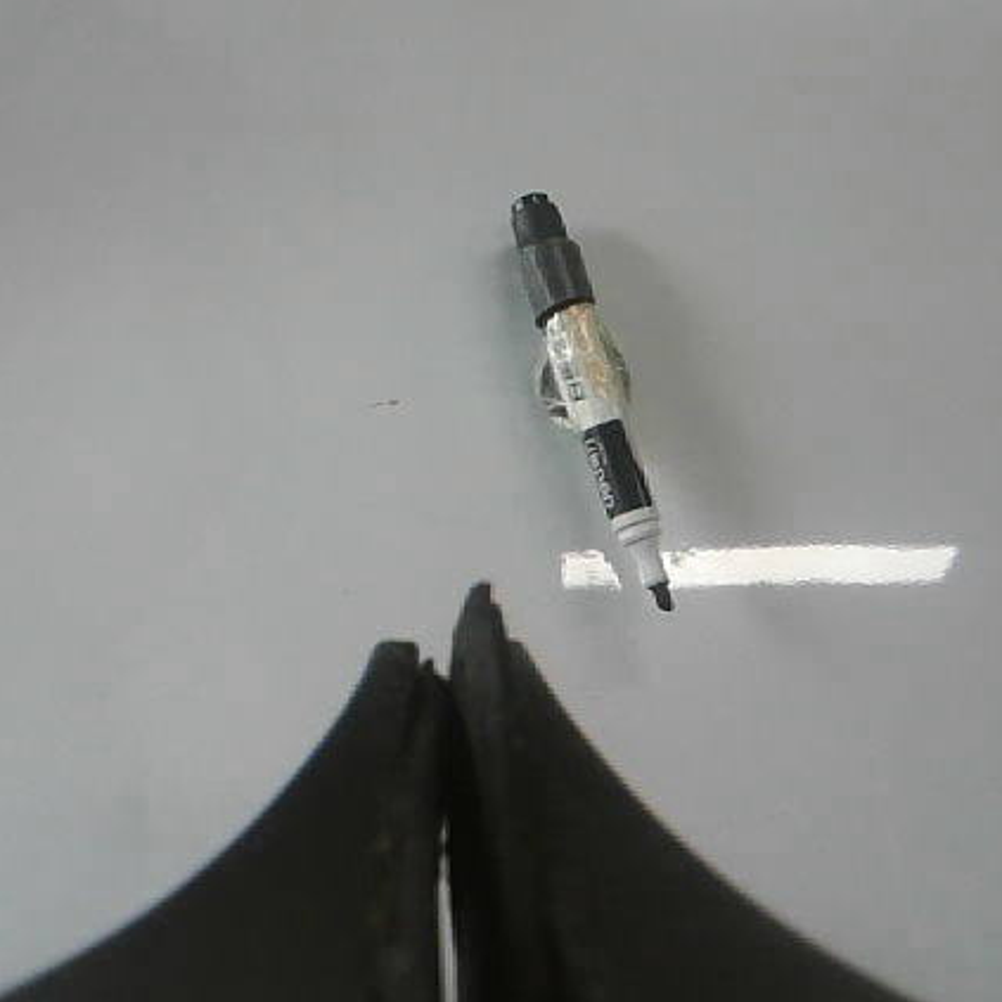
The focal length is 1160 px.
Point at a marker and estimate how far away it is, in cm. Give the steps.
Pixel: (595, 406)
Endpoints: (549, 411), (630, 395)
Size in the image = sqrt((630 - 549)**2 + (411 - 395)**2) = 83 px
Actual size ~ 2.6 cm
Depth = focal length * actual size / size in the image = 1160 * 2.6 / 83 = 36.3 cm
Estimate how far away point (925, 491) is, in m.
0.369
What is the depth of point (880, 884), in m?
0.348
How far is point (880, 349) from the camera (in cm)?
37.8
